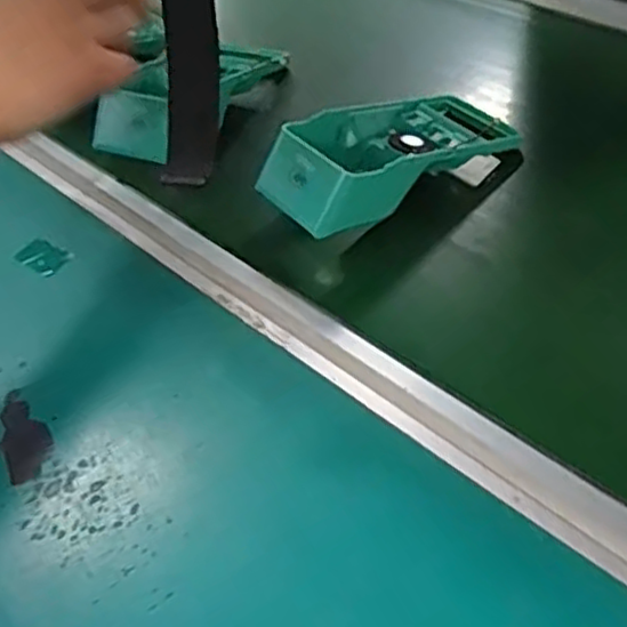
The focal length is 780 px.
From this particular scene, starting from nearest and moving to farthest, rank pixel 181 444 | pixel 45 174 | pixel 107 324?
pixel 181 444
pixel 107 324
pixel 45 174

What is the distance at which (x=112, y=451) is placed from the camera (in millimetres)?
417

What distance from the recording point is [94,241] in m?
0.550

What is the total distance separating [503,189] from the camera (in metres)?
0.557

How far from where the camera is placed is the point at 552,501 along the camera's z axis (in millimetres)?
386

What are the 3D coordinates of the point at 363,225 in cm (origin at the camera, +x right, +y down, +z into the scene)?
(3.3, -5.8, 51.6)

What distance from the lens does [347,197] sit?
496 millimetres

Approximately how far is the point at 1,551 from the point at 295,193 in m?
0.274

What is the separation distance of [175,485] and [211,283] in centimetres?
14.7

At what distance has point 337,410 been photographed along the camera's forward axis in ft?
1.413

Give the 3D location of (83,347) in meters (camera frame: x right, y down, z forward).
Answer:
(-0.142, 0.021, 0.480)

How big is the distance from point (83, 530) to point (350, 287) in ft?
0.712

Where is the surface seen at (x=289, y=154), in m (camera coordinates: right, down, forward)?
(-0.016, -0.105, 0.518)

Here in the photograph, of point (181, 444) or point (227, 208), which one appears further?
point (227, 208)

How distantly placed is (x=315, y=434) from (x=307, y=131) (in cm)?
22.9

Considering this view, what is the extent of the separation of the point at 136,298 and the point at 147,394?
0.272 feet

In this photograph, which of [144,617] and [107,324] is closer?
[144,617]

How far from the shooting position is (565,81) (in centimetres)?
71.4

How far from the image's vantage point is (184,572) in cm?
37.0

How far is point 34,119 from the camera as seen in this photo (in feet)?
1.531

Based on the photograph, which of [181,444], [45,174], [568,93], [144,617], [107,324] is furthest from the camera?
[568,93]

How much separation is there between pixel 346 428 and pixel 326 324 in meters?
0.073

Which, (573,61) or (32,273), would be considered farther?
(573,61)
